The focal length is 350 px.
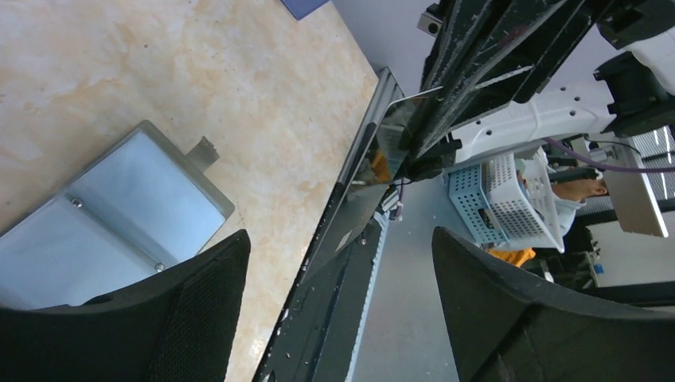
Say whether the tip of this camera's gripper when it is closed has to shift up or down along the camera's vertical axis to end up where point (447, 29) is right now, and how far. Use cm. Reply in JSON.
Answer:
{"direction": "up", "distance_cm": 8.8}

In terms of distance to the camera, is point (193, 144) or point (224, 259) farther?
point (193, 144)

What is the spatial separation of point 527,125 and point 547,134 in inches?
1.24

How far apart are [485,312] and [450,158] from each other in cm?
39.7

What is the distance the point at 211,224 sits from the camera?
0.29 m

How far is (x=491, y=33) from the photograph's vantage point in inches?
5.42

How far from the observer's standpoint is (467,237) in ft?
2.93

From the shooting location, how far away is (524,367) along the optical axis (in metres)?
0.07

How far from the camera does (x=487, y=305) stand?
0.09 m

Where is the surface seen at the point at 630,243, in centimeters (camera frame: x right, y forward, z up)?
(398.3, 470.6, -73.2)

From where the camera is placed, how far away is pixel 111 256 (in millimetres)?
234

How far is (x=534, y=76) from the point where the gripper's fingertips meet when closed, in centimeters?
12.8

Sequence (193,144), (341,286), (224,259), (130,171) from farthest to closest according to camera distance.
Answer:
(341,286), (193,144), (130,171), (224,259)

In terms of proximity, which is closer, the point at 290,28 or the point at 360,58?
the point at 290,28

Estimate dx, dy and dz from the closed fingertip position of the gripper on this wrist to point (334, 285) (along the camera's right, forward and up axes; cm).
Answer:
(-1.1, 28.1, -9.8)

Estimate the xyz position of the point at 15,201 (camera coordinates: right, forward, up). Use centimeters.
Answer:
(-20.3, 21.0, -0.7)

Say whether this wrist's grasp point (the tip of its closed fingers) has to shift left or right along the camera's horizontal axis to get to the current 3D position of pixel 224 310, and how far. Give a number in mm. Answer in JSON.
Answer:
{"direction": "left", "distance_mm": 40}

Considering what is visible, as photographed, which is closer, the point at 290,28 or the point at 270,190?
the point at 270,190

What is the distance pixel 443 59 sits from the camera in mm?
142

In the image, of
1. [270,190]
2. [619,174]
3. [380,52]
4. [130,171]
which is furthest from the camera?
[619,174]

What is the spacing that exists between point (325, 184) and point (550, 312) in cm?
41.6

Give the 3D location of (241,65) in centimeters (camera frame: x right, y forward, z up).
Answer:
(-11.9, 40.3, 14.7)

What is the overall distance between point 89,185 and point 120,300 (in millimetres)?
201

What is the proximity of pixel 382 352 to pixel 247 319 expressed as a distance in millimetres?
230

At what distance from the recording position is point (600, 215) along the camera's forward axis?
5021 millimetres

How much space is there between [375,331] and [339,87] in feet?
1.26

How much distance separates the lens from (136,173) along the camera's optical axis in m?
0.25
